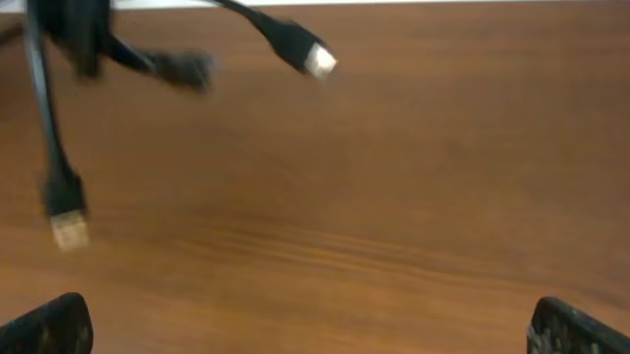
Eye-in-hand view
The distance from the camera to point x=298, y=146 is 0.54 m.
In this image, the depth of point x=133, y=117 is roughly 0.62 m.
Relative to the camera, point x=192, y=33 sits at a depth of 0.70 m.
Checking point x=4, y=113 against point x=411, y=287, the one with less depth is point x=411, y=287.
Straight-line distance, point x=298, y=146 to point x=411, y=287: 0.21 m.
